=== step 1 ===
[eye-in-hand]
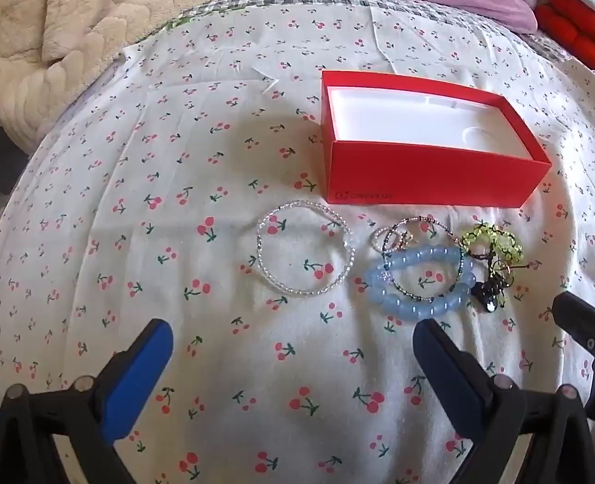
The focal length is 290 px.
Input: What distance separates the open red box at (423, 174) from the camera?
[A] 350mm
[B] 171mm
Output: [B]
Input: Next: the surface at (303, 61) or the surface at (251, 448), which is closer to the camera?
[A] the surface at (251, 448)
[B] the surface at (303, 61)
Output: [A]
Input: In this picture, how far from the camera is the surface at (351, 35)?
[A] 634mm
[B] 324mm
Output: [B]
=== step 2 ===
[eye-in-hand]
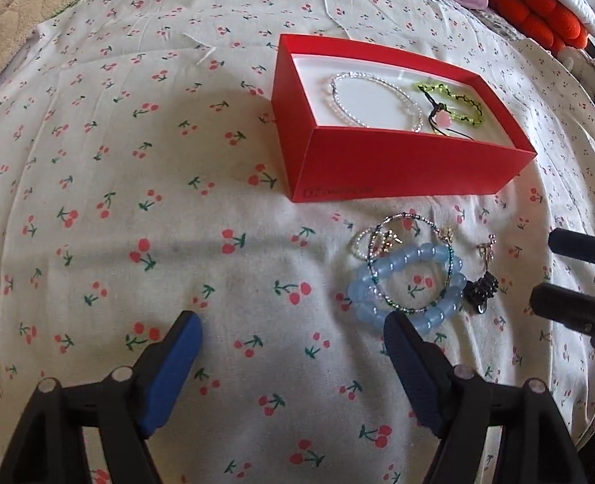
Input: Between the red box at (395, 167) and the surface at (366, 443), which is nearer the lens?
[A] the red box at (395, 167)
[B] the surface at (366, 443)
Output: [B]
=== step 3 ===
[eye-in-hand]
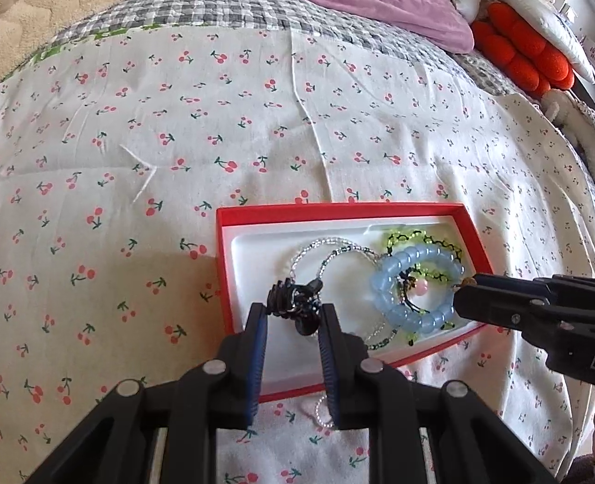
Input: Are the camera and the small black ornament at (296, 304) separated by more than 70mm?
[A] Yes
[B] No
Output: [A]
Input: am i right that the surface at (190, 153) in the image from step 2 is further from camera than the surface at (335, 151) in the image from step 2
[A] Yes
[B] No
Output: [A]
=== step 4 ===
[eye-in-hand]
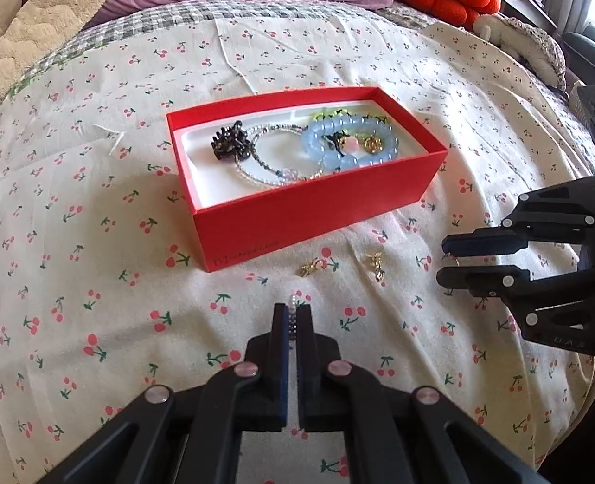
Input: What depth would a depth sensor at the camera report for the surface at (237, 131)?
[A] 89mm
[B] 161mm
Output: [B]
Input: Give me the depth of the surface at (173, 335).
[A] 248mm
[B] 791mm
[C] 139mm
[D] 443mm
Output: [C]
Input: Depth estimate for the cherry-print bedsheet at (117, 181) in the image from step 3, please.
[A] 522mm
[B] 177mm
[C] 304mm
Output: [B]
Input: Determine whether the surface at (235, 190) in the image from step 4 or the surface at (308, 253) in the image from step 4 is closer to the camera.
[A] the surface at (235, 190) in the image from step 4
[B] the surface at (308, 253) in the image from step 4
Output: [A]
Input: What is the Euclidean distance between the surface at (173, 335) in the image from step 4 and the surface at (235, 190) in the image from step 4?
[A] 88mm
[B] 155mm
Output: [A]
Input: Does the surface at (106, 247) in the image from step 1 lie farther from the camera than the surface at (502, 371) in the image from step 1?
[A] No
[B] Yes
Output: [B]
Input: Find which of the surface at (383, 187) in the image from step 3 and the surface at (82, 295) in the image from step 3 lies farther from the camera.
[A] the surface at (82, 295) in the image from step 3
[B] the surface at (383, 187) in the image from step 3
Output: [B]
